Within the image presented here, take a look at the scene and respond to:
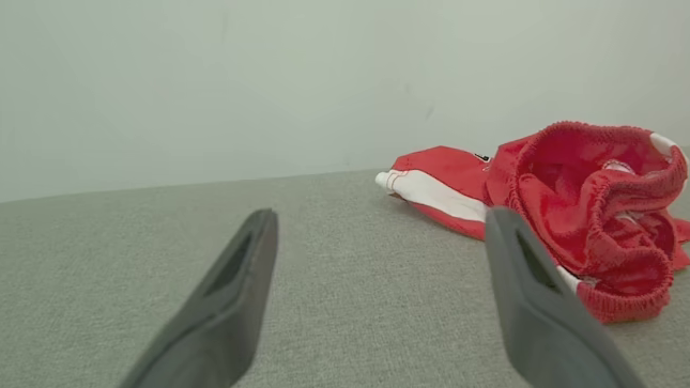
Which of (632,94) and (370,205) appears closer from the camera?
(370,205)

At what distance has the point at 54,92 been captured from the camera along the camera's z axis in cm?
65.1

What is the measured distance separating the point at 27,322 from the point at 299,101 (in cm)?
44.0

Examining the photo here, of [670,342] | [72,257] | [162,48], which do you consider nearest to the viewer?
[670,342]

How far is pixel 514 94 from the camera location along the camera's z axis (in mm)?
713

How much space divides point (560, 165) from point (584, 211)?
0.213 ft

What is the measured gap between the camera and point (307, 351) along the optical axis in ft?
0.903

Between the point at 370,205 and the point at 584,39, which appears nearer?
the point at 370,205

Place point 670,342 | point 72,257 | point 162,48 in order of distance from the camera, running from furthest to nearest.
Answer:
point 162,48 > point 72,257 > point 670,342

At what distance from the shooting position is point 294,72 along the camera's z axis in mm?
670

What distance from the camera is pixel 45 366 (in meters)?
0.281

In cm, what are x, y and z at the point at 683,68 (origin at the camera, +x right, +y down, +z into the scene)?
(48.7, -18.1, 72.2)

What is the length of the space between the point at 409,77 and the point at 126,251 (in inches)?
17.18

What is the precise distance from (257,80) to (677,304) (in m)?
0.525

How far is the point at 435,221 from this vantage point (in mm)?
385

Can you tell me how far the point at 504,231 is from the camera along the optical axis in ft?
0.322

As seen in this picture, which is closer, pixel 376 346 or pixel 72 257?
pixel 376 346

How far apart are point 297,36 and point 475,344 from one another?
1.593 feet

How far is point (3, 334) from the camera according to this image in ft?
1.003

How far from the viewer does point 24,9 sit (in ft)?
1.996

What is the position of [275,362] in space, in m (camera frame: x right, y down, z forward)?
(-0.035, 0.085, 0.271)

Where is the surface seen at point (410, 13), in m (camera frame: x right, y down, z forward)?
(0.082, -0.230, 0.654)

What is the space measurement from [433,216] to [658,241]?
5.66 inches
